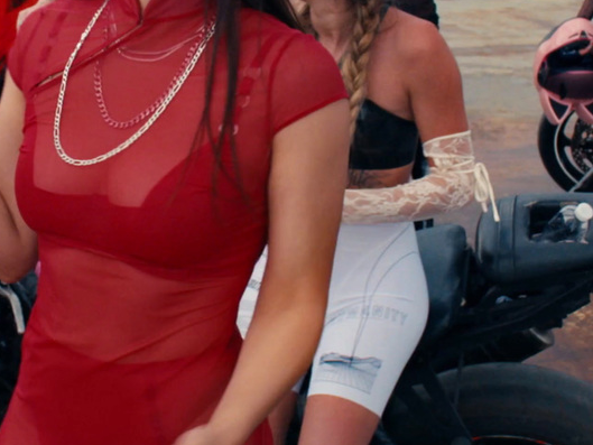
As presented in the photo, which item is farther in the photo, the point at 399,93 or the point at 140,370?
the point at 399,93

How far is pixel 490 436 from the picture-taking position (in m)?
2.77

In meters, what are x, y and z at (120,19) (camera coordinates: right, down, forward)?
(-0.25, -0.29, 1.79)

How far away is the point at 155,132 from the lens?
1.68 metres

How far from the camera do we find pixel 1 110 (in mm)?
1883

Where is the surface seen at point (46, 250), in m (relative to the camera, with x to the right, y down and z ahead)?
(-0.35, 0.04, 1.78)

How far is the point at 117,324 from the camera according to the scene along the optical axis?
1714 mm

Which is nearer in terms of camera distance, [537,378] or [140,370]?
[140,370]

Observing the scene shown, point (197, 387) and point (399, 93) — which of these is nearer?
point (197, 387)

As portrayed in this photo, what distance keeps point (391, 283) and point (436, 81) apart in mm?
436

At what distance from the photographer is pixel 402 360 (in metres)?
2.57

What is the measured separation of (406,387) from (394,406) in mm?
49

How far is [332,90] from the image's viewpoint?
1.71 metres

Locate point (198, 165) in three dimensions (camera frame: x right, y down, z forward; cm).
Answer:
(-13, -7, 165)

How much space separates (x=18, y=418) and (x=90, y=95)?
472 mm

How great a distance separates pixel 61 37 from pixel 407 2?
13.1 ft

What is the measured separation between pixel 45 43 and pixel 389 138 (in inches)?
42.2

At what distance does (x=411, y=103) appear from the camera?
8.95 ft

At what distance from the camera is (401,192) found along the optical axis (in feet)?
8.61

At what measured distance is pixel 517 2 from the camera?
11303mm

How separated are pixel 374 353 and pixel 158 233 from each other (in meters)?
0.96
